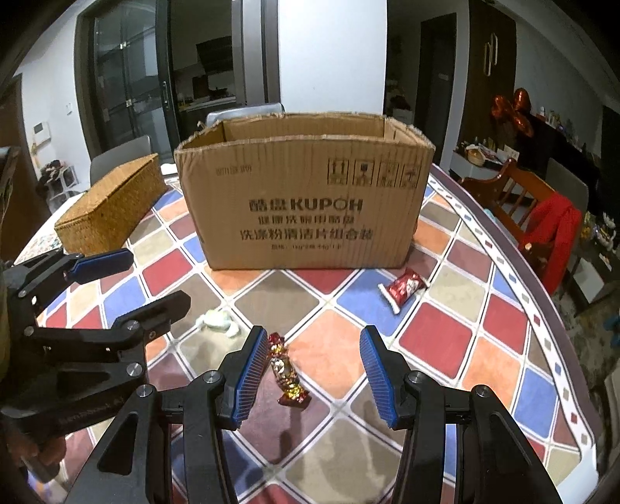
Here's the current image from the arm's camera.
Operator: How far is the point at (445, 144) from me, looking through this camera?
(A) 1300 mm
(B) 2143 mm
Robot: (B) 2143 mm
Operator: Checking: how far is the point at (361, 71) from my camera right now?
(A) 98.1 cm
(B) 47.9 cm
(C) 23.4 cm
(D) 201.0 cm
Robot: (A) 98.1 cm
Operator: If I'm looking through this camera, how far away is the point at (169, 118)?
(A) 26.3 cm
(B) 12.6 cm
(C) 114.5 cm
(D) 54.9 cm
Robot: (C) 114.5 cm
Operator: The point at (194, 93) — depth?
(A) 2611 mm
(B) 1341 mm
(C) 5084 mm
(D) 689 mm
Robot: (A) 2611 mm
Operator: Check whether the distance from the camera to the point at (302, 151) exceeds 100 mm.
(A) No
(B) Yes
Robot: (B) Yes
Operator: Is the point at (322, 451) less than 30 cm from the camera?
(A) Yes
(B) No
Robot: (A) Yes
